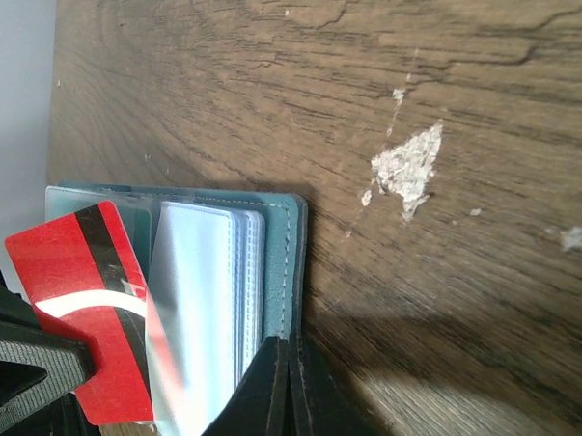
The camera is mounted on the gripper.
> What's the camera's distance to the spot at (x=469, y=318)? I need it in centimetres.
About 6.6 centimetres.
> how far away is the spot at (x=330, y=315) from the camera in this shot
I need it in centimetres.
About 9.1 centimetres.
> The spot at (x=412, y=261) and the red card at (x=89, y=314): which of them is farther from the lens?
The red card at (x=89, y=314).
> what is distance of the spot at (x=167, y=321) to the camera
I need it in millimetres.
About 131 millimetres.
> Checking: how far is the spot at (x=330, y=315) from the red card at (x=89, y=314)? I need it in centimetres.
About 10.1 centimetres.
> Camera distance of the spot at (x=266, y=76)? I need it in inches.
About 4.4 inches.
